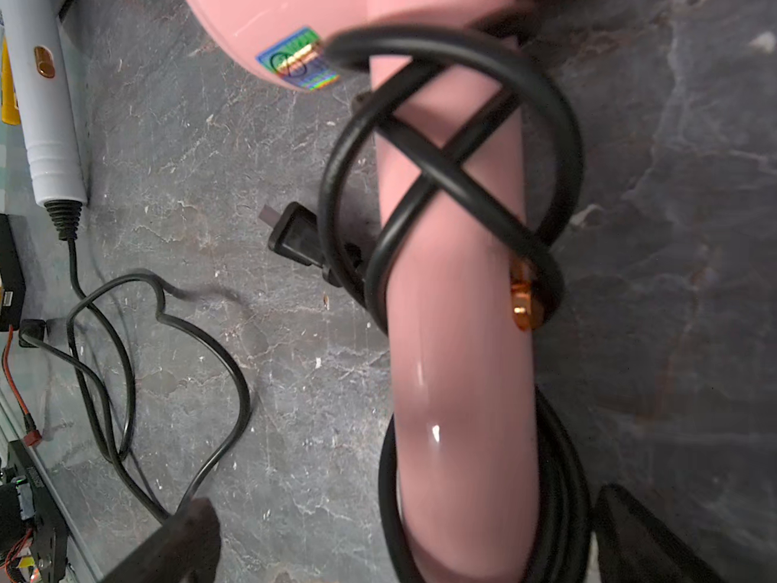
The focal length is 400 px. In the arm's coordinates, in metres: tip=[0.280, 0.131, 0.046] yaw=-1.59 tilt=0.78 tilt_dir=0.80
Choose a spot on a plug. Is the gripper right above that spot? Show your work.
Plug: pixel (295, 239)
Where the gripper would land: (402, 529)
Gap right in the picture: about -0.054 m
Gap up in the picture: about 0.073 m
Picture right, in the arm's axes = (cos(yaw), sin(yaw)) = (cos(-1.59), sin(-1.59)) = (-0.019, -1.000)
Picture up, in the arm's axes = (-sin(yaw), cos(yaw)) = (1.000, -0.019)
Move = gap right * picture right + gap up * picture up = -0.054 * (-0.019, -1.000) + 0.073 * (1.000, -0.019) = (0.074, 0.053) m
New position = tip + move = (0.280, 0.131) + (0.074, 0.053) = (0.354, 0.184) m
Distance to move = sqrt(0.074^2 + 0.053^2) = 0.091 m
Lined up (within 0.02 m)? 0.091 >= 0.02, so no
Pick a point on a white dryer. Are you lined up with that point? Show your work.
White dryer: pixel (50, 113)
Where the gripper would land: (402, 529)
Gap right in the picture: about -0.349 m
Gap up in the picture: about 0.196 m
Picture right, in the arm's axes = (cos(yaw), sin(yaw)) = (cos(-1.59), sin(-1.59)) = (-0.019, -1.000)
Picture up, in the arm's axes = (-sin(yaw), cos(yaw)) = (1.000, -0.019)
Move = gap right * picture right + gap up * picture up = -0.349 * (-0.019, -1.000) + 0.196 * (1.000, -0.019) = (0.203, 0.345) m
New position = tip + move = (0.280, 0.131) + (0.203, 0.345) = (0.483, 0.476) m
Distance to move = sqrt(0.203^2 + 0.345^2) = 0.400 m
Lined up (within 0.02 m)? 0.400 >= 0.02, so no
